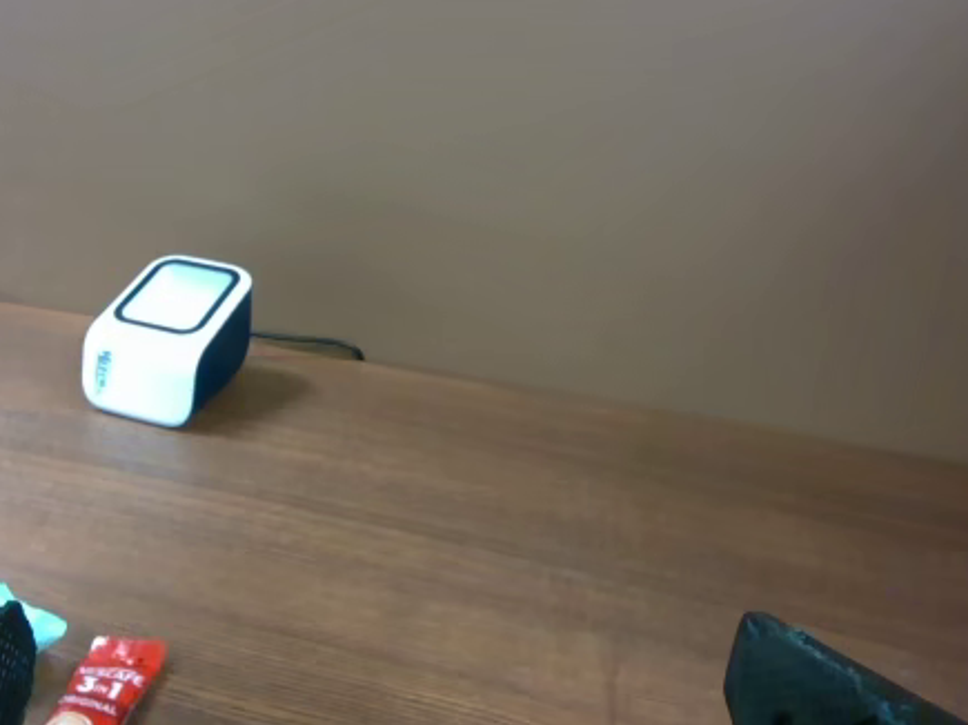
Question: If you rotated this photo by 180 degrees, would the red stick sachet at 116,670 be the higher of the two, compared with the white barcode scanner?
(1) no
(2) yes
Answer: 2

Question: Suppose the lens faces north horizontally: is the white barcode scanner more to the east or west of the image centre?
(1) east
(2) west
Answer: 2

